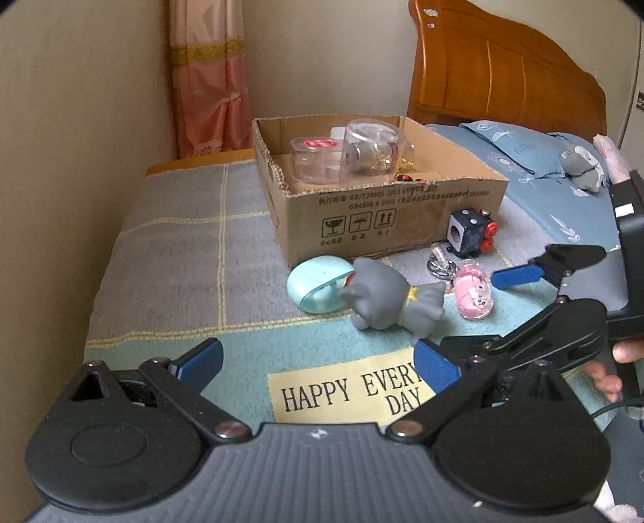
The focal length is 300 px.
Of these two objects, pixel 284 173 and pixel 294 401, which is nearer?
pixel 294 401

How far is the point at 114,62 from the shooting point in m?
0.323

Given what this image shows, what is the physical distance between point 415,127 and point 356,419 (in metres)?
0.417

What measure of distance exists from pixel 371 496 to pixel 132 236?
33.3 centimetres

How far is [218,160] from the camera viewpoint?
42.8 centimetres

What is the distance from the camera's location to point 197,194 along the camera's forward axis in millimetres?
347

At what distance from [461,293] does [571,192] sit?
0.986 metres

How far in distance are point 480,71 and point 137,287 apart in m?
1.410

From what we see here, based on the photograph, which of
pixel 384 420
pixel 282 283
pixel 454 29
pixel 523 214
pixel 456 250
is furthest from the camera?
pixel 454 29

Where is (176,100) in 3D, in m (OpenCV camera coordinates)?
(-0.428, -0.512, 0.724)

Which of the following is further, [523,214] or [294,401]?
[523,214]

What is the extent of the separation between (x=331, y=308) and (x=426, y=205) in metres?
0.127

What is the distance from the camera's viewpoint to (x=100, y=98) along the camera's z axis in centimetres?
30.6

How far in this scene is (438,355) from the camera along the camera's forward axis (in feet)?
0.365

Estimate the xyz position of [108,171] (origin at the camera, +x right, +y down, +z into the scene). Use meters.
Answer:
(-0.328, -0.155, 0.362)

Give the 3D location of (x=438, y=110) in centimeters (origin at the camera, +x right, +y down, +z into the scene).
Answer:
(48.3, -64.6, 101.8)

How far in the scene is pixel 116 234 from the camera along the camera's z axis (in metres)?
0.393

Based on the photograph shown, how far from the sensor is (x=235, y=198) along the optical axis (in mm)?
345

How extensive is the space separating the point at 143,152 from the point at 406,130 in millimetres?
525

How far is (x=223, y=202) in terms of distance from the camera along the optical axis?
336 mm

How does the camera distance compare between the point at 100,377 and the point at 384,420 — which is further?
the point at 384,420

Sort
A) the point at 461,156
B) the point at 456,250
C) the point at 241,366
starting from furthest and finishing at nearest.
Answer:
the point at 461,156, the point at 456,250, the point at 241,366

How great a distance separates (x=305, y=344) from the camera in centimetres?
21.1
